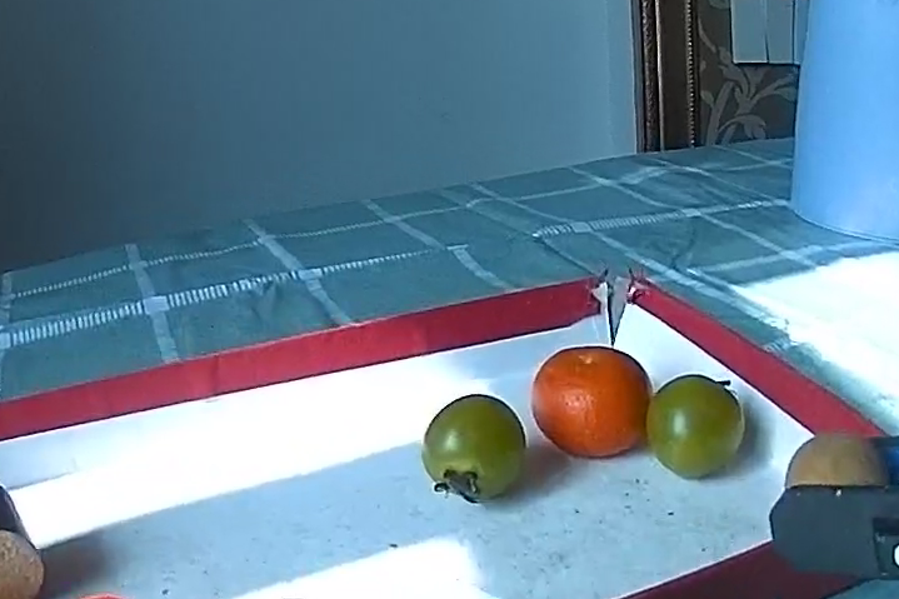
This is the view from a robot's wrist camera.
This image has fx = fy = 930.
Moving the blue kettle and the orange fruit seen at (592, 394) only sideways so that one eclipses the other as seen from the camera, which does the eclipsing, the blue kettle or the orange fruit seen at (592, 394)?
the orange fruit

Tapping the orange fruit seen at (592, 394) on its right side as the camera sees it: will that move the orange fruit seen at (592, 394) away from the blue kettle?
yes

To move the tan round fruit seen at (828, 462) toward the frame edge it is already nearest, should the wrist yaw right or left?
left

Someone named the side of the orange fruit seen at (592, 394) that the tan round fruit seen at (828, 462) is on and got it wrong. Which side did they name, right or left?
left

When the blue kettle is dragged toward the photo's centre, which side of it trails, right or left?
right

Would the blue kettle lead if the blue kettle and the tan round fruit seen at (828, 462) got reeled in toward the camera together?
no

